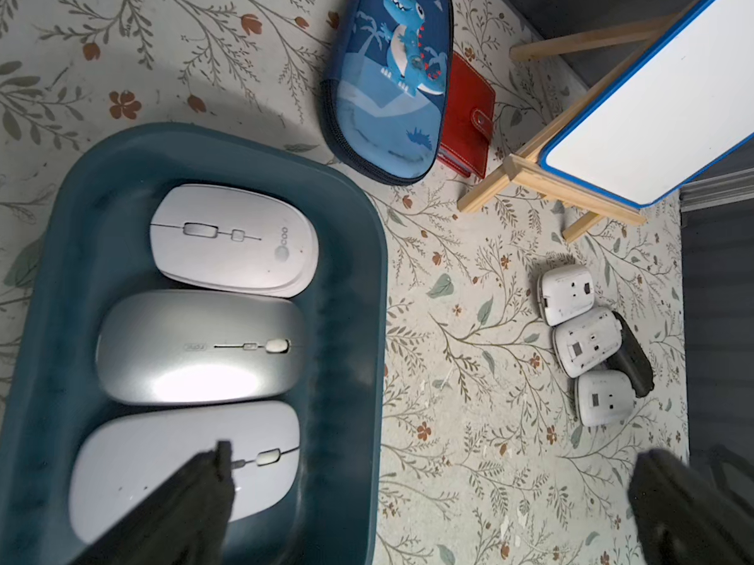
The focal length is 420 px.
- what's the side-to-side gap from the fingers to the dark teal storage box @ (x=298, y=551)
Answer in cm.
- 8.1 cm to the left
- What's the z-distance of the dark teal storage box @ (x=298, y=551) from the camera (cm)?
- 26.8 cm
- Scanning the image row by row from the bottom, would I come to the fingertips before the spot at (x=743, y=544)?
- no
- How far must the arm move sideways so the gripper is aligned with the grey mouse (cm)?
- 12.6 cm to the left
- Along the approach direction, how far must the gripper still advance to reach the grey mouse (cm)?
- 11.3 cm
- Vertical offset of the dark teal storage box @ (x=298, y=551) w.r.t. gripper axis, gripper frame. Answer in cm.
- 20.2 cm down
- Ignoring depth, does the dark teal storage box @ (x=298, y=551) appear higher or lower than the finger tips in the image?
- lower
